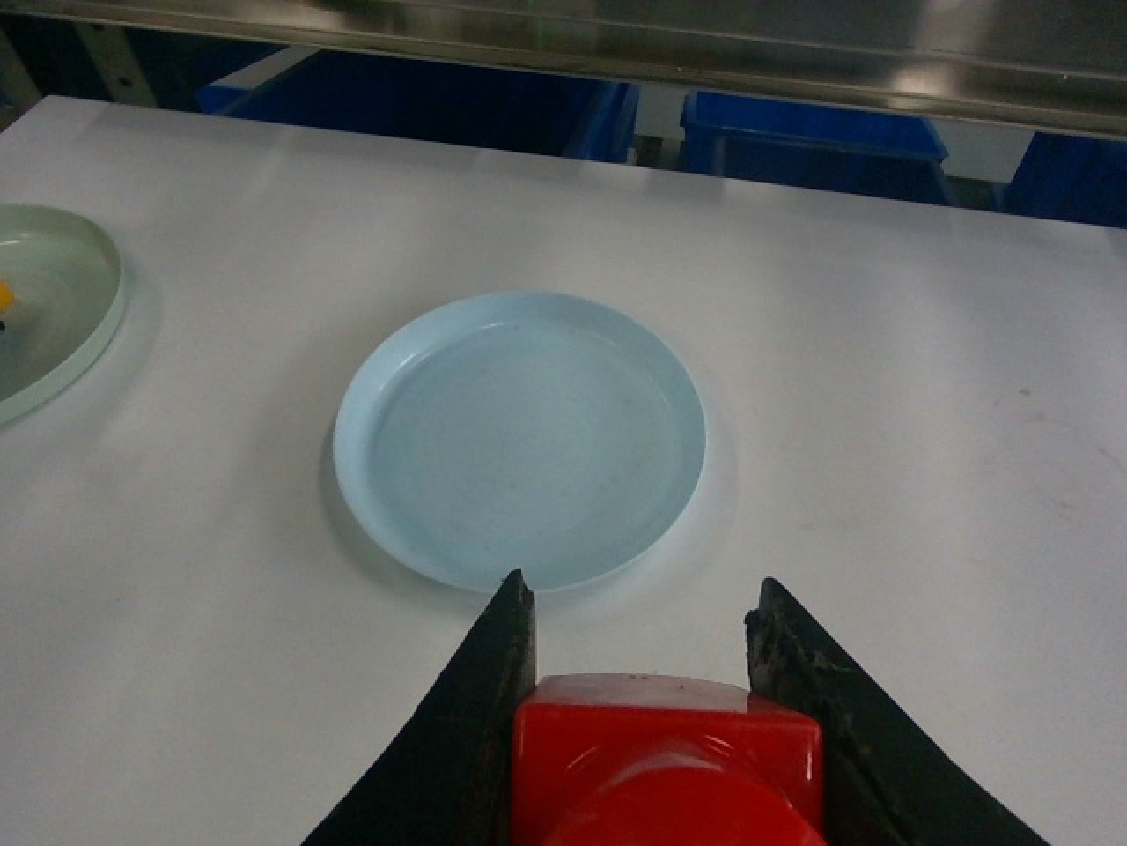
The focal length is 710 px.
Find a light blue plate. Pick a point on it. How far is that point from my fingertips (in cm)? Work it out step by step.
Where the fingertips would meet: pixel (641, 598), depth ≈ 10.1 cm
Light blue plate: pixel (520, 439), depth ≈ 36.5 cm
Forward = object depth − fingertip depth = 36.5 − 10.1 = 26.4 cm
Right of the fingertips ≈ -3.9 cm
Down from the fingertips ≈ -2.2 cm
Straight-line distance = √(forward² + right² + down²) = √(26.4² + (-3.9)² + (-2.2)²) = 26.8 cm
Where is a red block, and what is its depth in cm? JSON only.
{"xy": [668, 760], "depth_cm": 7.0}
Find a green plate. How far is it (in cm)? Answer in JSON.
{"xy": [53, 300], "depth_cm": 41.4}
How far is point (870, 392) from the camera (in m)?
0.396
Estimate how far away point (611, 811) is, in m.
0.063
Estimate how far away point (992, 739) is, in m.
0.289
